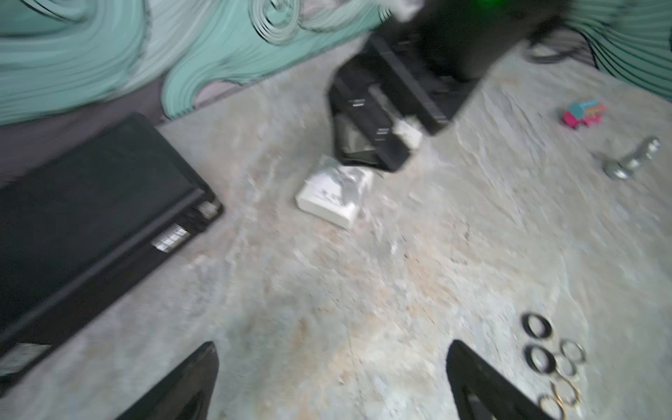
Q1. Which is further into the scene, the spot at column 202, row 242 or the spot at column 371, row 398?
A1. the spot at column 202, row 242

Q2. Can you tell how far the spot at column 581, row 280 is from the camera? Report lengths in millimetres. A rough figure will do.
A2. 264 mm

Q3. So how far away from us is the spot at column 268, row 63 in this picture? Report lengths in millimetres. A rough figure will do.
A3. 513 mm

Q4. The spot at column 487, row 146 closer than 300 mm to the lens?
A4. no

Q5. is the spot at column 252, row 219 closer than 200 mm to the camera
A5. no

